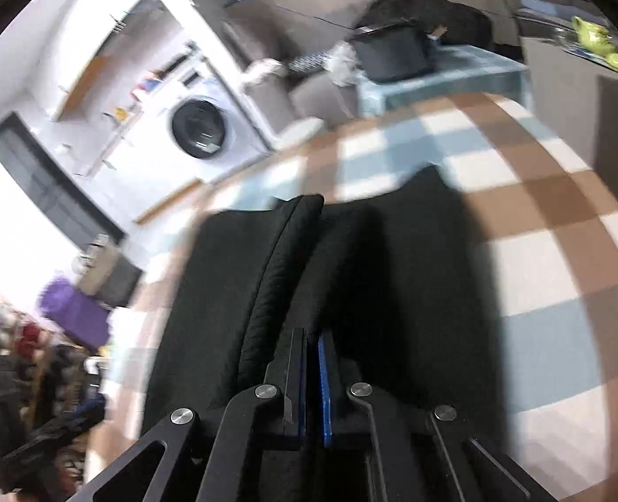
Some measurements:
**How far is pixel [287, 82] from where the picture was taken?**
Looks like 153.5 centimetres.

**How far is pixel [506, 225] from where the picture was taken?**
Looks like 18.0 centimetres.

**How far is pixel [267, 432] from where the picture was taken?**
Looks like 6.0 centimetres.

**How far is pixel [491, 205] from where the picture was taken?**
Looks like 19.9 centimetres.

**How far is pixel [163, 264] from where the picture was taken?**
Looks like 45.4 centimetres.

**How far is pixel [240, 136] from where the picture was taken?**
Looks like 187.2 centimetres.

